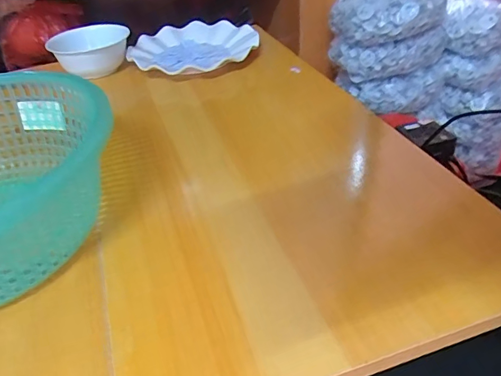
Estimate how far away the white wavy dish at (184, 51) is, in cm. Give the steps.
Endpoints: (126, 54), (259, 41)
Physical size ≈ 19.6 cm
Apparent size = √((259 - 126)² + (54 - 41)²) = 134 px
Focal length ≈ 420 px
Depth = focal length · physical size / apparent size = 420 · 19.6 / 134 = 61.4 cm
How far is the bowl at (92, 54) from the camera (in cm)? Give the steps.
Endpoints: (45, 47), (130, 33)
Physical size ≈ 12.4 cm
Apparent size = √((130 - 45)² + (47 - 33)²) = 86 px
Depth = focal length · physical size / apparent size = 420 · 12.4 / 86 = 60.6 cm
